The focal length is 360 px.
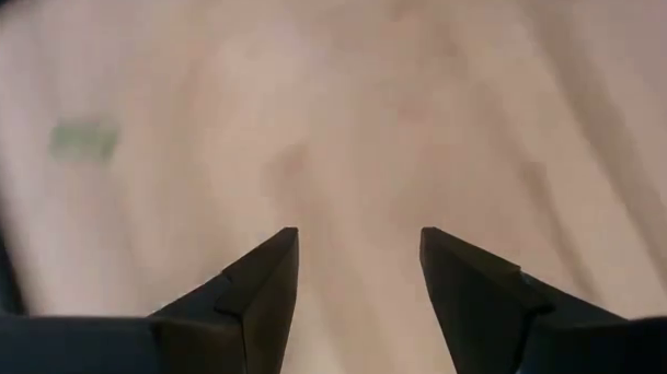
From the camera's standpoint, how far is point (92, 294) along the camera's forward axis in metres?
0.350

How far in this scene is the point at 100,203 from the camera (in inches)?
13.78

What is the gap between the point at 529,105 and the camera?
252mm

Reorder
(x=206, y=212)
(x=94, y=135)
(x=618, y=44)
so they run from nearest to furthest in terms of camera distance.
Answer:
(x=618, y=44)
(x=206, y=212)
(x=94, y=135)

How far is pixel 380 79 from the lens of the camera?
280 mm

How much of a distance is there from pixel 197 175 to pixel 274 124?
8.7cm

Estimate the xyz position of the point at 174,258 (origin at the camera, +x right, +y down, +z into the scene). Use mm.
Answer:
(-147, 66, 326)

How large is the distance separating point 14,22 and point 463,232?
50.9cm

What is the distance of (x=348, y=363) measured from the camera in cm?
28.2

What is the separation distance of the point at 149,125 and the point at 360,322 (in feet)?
0.866

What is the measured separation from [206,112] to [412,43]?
0.187 m

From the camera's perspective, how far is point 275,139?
0.991 ft

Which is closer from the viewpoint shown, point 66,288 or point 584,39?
point 584,39

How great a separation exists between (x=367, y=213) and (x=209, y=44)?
0.686ft

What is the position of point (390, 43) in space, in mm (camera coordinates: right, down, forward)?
(45, -113, 278)

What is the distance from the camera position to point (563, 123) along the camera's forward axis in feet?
0.809

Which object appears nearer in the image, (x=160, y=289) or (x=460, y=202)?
(x=460, y=202)

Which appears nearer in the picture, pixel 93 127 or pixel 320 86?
pixel 320 86

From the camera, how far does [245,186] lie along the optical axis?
309 millimetres

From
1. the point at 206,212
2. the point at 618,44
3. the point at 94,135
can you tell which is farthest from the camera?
the point at 94,135

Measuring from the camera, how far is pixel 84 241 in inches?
13.95

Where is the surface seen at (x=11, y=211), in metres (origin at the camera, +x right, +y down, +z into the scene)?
(-0.354, 0.027, 0.382)

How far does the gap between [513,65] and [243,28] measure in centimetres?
22.2
